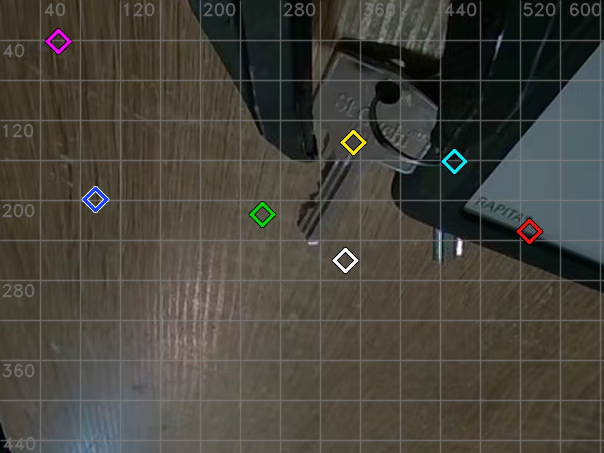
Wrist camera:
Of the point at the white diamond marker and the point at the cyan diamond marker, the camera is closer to the point at the cyan diamond marker.
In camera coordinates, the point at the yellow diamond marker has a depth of 0.13 m.
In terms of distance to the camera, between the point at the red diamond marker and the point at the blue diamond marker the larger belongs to the point at the blue diamond marker.
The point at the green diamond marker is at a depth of 0.16 m.
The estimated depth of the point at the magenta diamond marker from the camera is 0.13 m.
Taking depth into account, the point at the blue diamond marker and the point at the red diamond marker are 0.11 m apart.
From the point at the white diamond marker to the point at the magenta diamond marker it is 0.09 m.
